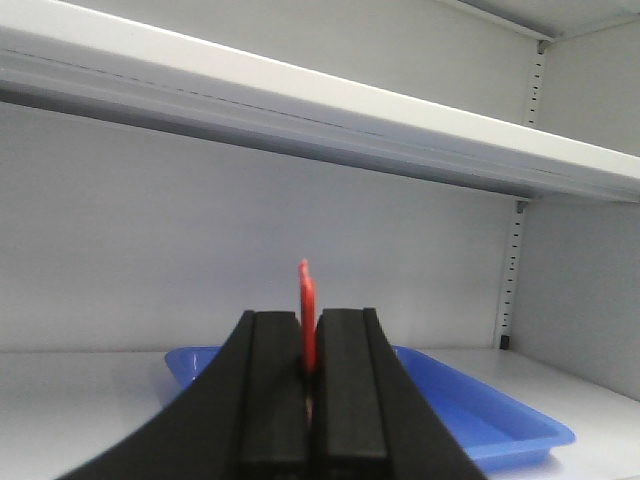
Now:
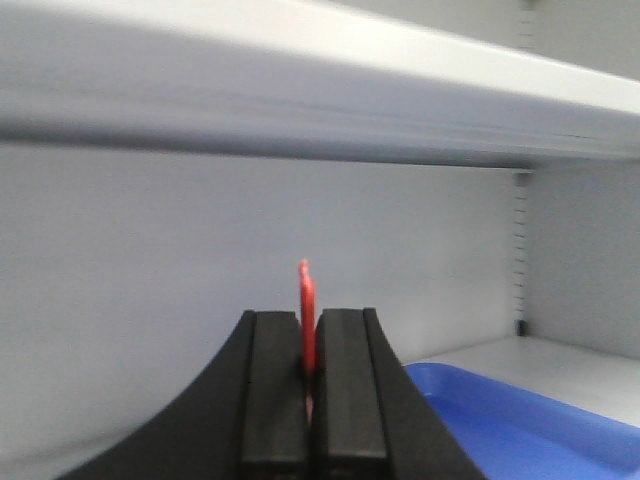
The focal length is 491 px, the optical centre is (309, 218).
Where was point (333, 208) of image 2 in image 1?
[339, 209]
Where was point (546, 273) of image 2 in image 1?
[532, 294]
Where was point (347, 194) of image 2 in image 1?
[353, 198]
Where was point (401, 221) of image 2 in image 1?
[399, 228]
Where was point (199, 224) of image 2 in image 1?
[224, 206]
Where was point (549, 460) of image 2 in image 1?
[474, 429]
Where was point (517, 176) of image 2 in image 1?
[515, 203]
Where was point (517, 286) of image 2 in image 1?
[504, 303]
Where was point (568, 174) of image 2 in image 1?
[560, 206]
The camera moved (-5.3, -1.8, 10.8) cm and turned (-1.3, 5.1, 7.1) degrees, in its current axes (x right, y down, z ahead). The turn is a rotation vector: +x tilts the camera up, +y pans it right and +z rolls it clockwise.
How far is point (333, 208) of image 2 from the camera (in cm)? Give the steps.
Same point in image 1: (339, 209)
Lens distortion: small
Corrected for the turn = (339, 209) rotated by (1.3, -5.1, -7.1) degrees = (293, 197)
Disparity in x = 293 - 333 = -40 px
Pixels from centre = 293 - 309 = -16 px
Depth = (focal length * move right - pixels from centre * move ahead) / disparity = (491 * (-5.3) - (-16) * 10.8) / (-40) = (-2602.3 - (-172.8)) / (-40) = -2429.5 / (-40) = 60.7 cm
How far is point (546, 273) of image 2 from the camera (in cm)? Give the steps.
Same point in image 1: (532, 294)
Lens distortion: small
Corrected for the turn = (532, 294) rotated by (1.3, -5.1, -7.1) degrees = (487, 256)
Disparity in x = 487 - 546 = -59 px
Pixels from centre = 487 - 309 = 178 px
Depth = (focal length * move right - pixels from centre * move ahead) / disparity = (491 * (-5.3) - 178 * 10.8) / (-59) = (-2602.3 - 1922.4) / (-59) = -4524.7 / (-59) = 76.7 cm
